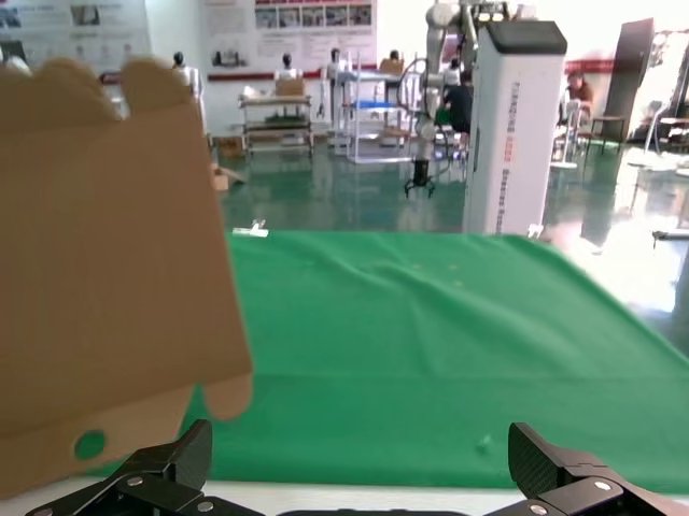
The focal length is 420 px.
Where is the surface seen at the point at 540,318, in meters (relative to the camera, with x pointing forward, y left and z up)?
(0.741, -0.343, -0.103)

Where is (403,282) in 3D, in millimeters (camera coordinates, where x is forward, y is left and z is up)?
(877, -117, -45)

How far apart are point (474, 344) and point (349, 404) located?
24.4 cm

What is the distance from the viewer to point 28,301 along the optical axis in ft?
1.273

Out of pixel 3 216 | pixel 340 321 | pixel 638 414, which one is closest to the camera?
pixel 3 216

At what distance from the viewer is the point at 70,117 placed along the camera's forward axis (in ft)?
1.125

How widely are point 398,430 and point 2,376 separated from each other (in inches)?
15.75

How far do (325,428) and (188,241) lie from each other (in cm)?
24.5

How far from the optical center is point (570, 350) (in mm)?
635

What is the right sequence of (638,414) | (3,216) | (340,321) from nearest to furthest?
1. (3,216)
2. (638,414)
3. (340,321)

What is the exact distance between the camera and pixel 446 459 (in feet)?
1.373

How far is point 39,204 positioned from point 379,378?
414 mm

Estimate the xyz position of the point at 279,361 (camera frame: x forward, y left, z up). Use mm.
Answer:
(580, 93, -139)

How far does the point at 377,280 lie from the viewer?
89.1 centimetres

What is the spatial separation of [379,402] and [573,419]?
0.223 meters

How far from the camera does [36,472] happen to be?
396 millimetres

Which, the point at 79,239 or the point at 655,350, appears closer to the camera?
the point at 79,239

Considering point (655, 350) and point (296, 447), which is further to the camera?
point (655, 350)

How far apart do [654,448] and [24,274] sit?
0.647 m

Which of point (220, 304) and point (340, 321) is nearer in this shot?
point (220, 304)

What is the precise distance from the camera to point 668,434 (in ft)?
1.513

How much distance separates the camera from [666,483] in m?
0.396

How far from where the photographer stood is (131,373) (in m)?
0.454
